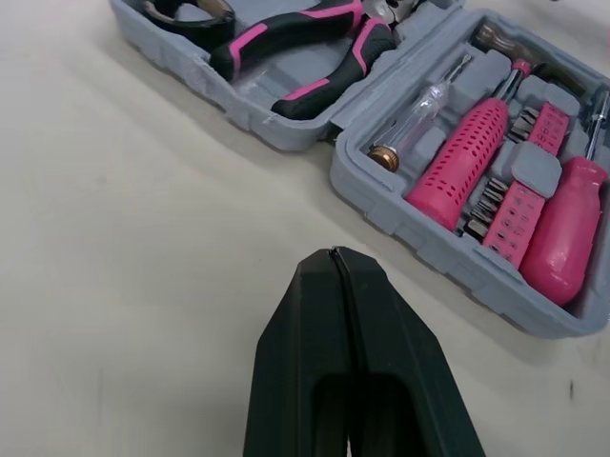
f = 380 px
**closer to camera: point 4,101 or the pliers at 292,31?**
point 4,101

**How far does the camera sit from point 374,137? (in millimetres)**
161

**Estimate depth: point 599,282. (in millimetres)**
141

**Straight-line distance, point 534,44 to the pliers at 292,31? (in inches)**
6.6

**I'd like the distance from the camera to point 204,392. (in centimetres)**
11.1

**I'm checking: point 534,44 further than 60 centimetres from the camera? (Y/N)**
N

